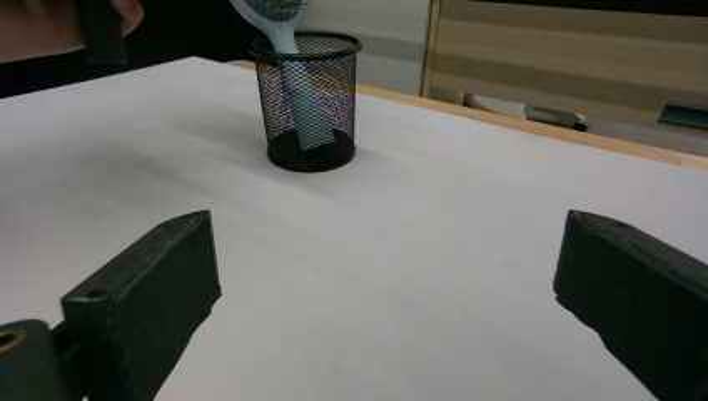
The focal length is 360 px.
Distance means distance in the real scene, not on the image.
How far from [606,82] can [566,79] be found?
0.388 feet

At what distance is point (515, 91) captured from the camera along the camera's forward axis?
135.8 cm

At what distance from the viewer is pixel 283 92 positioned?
0.28 meters

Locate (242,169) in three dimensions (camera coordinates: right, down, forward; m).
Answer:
(-0.095, -0.026, 0.313)

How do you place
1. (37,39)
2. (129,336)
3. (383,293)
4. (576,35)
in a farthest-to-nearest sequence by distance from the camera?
(576,35) > (37,39) > (383,293) > (129,336)

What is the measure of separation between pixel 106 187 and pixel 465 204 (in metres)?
0.28

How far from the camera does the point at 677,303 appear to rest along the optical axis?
0.06 meters

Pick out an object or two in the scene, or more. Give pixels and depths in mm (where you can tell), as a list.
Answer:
- hairbrush [284,32]: 299 mm
- black mesh cup [306,101]

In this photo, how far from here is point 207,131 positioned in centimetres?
38.0

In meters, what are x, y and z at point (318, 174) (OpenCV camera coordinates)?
(-0.030, -0.022, 0.309)

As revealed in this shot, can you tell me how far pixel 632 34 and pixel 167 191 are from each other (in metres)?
1.36

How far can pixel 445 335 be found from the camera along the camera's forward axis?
0.18 meters

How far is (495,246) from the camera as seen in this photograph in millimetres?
237

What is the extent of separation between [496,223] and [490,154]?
0.11 m

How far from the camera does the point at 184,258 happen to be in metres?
0.07

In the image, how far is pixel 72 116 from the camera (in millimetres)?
407

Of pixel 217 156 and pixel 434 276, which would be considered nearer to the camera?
pixel 434 276

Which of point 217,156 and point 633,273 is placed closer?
point 633,273
